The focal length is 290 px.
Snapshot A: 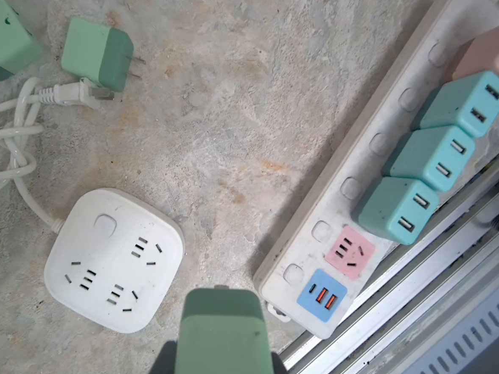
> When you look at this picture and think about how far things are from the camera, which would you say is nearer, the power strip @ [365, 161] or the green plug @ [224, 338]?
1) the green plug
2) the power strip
1) the green plug
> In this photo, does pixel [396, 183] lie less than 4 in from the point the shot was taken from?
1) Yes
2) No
2) No
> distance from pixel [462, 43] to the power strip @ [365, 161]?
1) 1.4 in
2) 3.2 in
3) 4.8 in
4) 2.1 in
3) 4.8 in
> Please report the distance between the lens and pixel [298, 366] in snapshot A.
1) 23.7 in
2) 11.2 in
2) 11.2 in
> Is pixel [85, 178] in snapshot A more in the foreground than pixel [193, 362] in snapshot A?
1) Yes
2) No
2) No
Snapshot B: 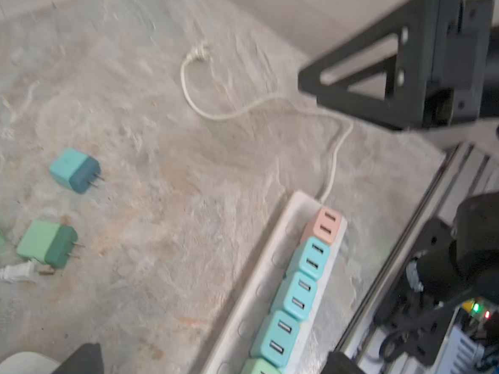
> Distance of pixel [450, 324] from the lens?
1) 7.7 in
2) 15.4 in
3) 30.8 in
2) 15.4 in
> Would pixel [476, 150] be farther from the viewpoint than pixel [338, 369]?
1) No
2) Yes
2) Yes
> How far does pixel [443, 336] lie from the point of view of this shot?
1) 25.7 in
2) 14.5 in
2) 14.5 in
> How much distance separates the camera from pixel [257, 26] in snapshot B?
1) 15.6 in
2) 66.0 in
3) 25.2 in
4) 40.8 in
3) 25.2 in
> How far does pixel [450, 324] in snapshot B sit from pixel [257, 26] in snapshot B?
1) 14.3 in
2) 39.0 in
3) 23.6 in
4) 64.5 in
3) 23.6 in
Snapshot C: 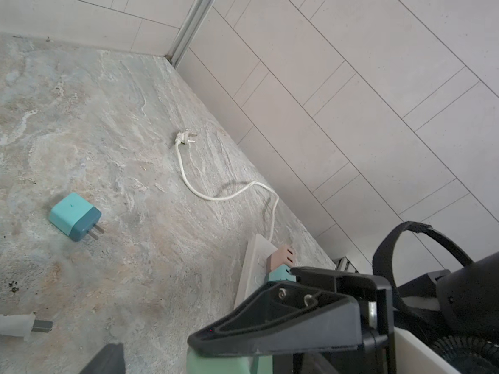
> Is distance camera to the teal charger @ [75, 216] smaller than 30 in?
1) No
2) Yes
2) Yes
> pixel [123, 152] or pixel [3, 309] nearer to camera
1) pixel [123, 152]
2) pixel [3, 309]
2) pixel [3, 309]
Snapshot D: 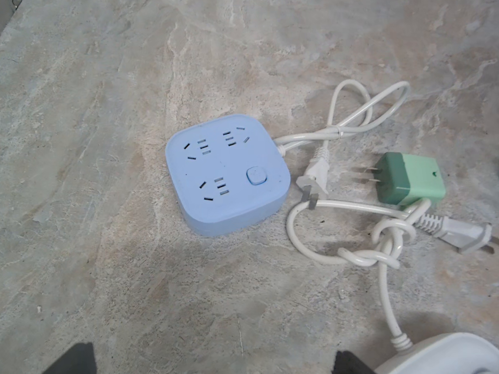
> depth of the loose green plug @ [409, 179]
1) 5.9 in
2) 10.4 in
2) 10.4 in
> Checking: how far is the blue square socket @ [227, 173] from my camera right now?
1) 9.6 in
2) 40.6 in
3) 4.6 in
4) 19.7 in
1) 9.6 in
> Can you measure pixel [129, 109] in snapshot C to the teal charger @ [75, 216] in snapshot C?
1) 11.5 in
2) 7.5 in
1) 11.5 in
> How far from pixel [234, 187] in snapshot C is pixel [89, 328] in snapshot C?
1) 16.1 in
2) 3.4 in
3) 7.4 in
1) 16.1 in
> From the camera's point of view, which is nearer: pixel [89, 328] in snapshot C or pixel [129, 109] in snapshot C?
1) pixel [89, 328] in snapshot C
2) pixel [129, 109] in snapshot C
1) pixel [89, 328] in snapshot C
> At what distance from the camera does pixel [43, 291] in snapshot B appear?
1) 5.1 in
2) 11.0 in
2) 11.0 in
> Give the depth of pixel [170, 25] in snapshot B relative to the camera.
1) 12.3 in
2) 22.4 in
2) 22.4 in
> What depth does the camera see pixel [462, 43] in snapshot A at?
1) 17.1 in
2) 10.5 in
2) 10.5 in
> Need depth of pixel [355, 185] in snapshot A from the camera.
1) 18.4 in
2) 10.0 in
2) 10.0 in
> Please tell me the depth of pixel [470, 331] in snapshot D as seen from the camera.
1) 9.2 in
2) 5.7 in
1) 9.2 in
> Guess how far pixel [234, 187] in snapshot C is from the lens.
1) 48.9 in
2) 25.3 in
2) 25.3 in
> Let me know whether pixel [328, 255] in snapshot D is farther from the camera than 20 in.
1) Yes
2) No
2) No
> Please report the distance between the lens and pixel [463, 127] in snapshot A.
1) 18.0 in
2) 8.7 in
2) 8.7 in
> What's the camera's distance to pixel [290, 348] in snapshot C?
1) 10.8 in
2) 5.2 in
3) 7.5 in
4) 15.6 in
2) 5.2 in
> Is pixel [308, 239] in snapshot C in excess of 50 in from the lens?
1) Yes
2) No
2) No
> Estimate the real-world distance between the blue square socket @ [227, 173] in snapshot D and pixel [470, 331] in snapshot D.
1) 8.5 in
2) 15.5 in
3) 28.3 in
1) 8.5 in
